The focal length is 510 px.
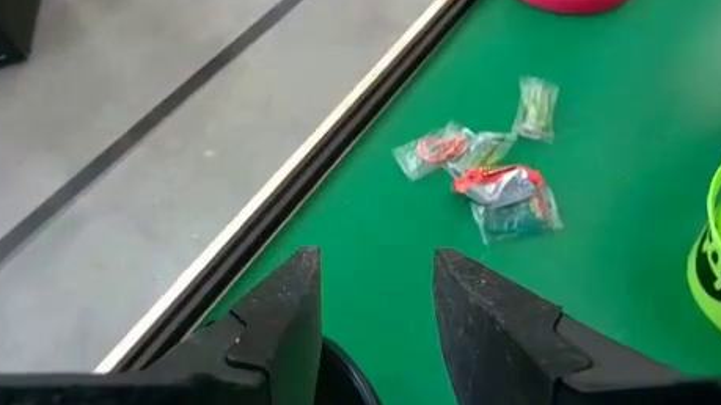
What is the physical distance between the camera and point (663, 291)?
1.330 feet

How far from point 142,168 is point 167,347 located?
1.32 m

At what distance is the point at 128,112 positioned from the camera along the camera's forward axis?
68.54 inches

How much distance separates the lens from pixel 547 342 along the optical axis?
68 mm

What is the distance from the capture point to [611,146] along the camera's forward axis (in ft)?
1.57

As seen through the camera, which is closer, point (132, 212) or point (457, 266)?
point (457, 266)

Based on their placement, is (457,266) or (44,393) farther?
(457,266)

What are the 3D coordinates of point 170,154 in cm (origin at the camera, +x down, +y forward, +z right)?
(-15.6, 161.4, -61.9)

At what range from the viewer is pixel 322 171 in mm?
490

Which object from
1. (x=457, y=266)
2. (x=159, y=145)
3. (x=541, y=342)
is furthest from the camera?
(x=159, y=145)

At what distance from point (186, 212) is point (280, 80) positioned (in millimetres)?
575

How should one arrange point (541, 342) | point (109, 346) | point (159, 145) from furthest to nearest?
1. point (159, 145)
2. point (109, 346)
3. point (541, 342)

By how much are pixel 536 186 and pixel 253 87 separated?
1.45 m

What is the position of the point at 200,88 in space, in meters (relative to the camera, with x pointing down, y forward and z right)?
(-0.406, 1.767, -0.573)

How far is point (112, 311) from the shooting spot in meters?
1.33

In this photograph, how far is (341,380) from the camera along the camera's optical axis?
0.30 m

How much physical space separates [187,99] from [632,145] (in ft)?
5.12

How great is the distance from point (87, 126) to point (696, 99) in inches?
70.43

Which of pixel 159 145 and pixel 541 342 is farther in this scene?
pixel 159 145

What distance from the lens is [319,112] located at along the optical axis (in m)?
1.64

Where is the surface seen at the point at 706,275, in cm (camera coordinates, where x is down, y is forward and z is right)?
(5.1, 37.5, 24.5)

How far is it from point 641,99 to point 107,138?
164.5 centimetres

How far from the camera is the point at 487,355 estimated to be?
7.9cm
